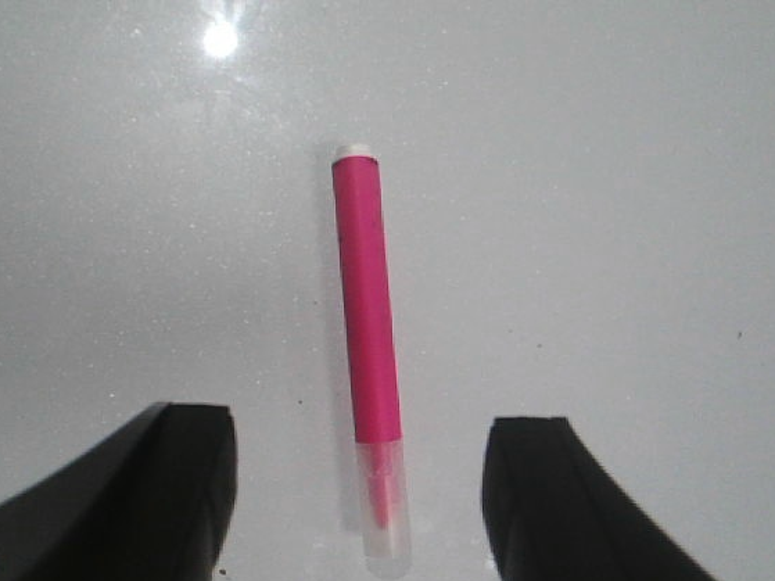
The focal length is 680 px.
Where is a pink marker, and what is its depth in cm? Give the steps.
Position in the image: (356, 167)
Edge pixels: (353, 145), (390, 576)
Apparent size = √((390 − 353)² + (576 − 145)²) = 433 px
Physical size ≈ 14.2 cm
Distance from the camera = focal length × physical size / apparent size = 680 × 14.2 / 433 = 22.3 cm
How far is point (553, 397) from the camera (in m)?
0.234
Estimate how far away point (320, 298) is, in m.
0.230
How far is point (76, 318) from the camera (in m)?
0.222
